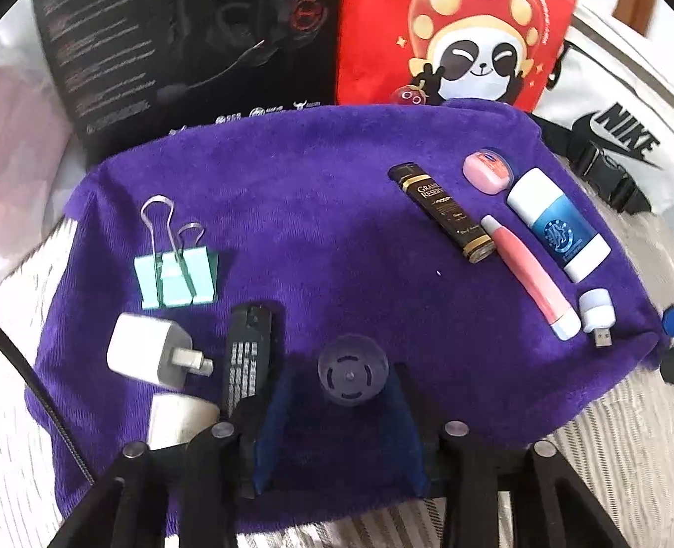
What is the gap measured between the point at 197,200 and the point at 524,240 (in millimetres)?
211

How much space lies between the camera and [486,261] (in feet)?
0.529

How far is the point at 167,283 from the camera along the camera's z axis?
132 mm

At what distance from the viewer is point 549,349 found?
134 millimetres

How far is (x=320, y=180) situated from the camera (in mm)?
186

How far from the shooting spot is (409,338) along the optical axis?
0.445 ft

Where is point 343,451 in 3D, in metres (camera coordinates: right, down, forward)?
(0.003, 0.071, 0.108)

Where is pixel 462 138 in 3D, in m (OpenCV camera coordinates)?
(0.096, -0.106, 0.205)

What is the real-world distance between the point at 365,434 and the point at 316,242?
99 millimetres

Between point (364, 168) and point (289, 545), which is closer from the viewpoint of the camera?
point (289, 545)

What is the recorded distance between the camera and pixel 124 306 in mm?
132

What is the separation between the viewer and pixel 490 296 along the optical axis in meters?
0.149

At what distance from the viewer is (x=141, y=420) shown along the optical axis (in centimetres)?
10.3

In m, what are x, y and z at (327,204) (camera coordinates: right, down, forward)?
(-0.006, -0.041, 0.176)

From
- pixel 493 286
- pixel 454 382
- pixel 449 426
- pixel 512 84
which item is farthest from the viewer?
pixel 512 84

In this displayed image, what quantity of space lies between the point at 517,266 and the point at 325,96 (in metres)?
0.188

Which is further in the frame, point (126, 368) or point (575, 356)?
point (575, 356)

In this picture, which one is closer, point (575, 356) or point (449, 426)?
point (449, 426)

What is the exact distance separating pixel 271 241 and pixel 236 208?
0.035m

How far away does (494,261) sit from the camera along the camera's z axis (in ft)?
0.529

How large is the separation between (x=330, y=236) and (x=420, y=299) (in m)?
0.058

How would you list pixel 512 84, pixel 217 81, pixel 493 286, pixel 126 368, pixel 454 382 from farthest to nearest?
pixel 512 84, pixel 217 81, pixel 493 286, pixel 454 382, pixel 126 368

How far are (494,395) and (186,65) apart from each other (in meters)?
0.269
